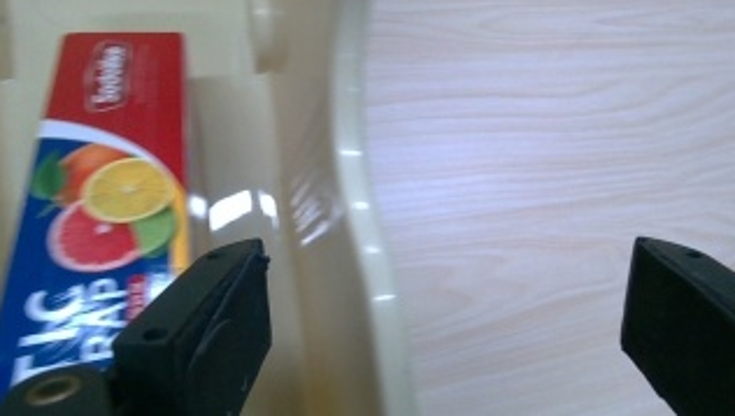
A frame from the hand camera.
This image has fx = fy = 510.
The z-distance from the camera to pixel (182, 345) is 6.8 centimetres.
In camera coordinates, the wrap box @ (80, 261) has a depth of 16.1 centimetres.
When pixel (89, 303) and pixel (664, 214) are compared by distance to the camera, the closer is pixel (89, 303).
Weighing pixel (154, 180) against pixel (596, 198) for camera distance, the nearer is pixel (154, 180).
